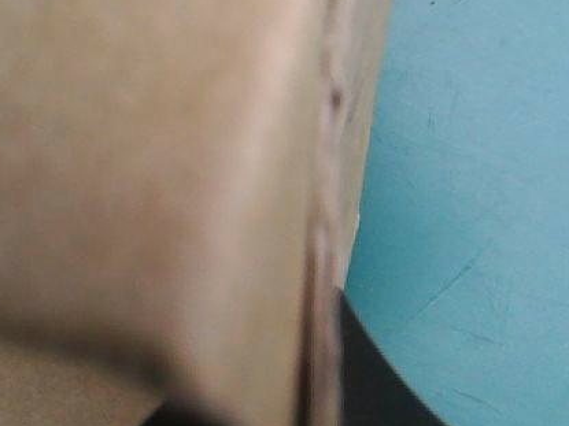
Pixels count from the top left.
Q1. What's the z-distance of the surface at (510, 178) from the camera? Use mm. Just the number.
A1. 244

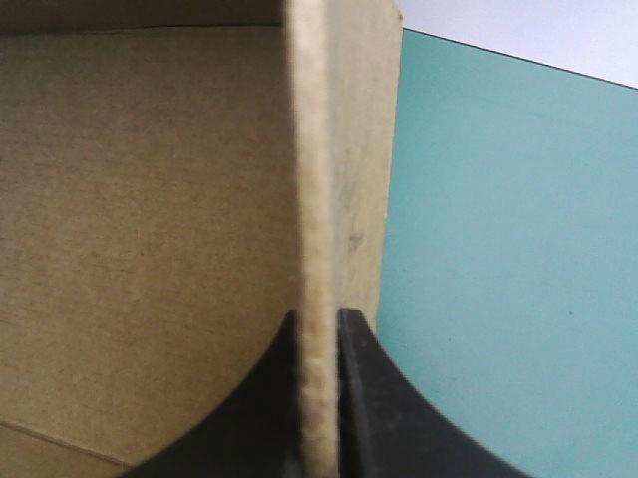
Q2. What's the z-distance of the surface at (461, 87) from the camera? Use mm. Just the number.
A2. 458

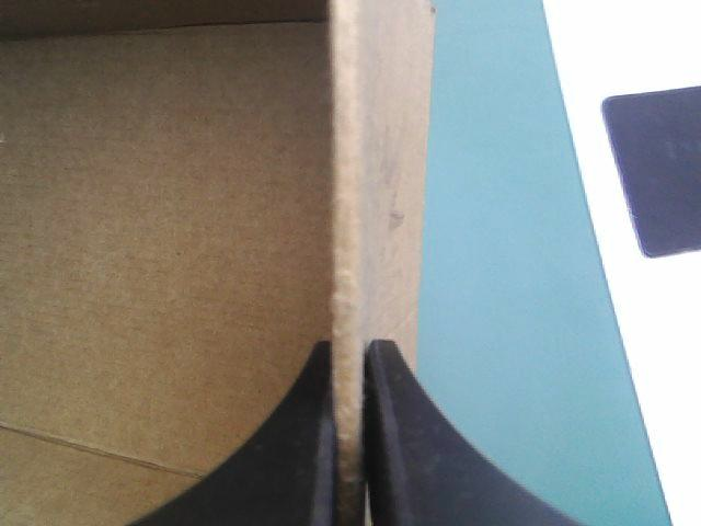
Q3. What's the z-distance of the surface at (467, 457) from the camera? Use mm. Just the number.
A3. 76

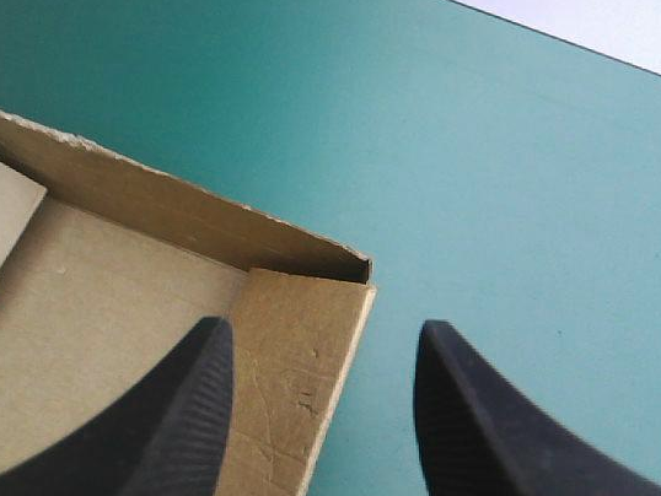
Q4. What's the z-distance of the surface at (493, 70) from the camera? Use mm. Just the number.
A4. 439

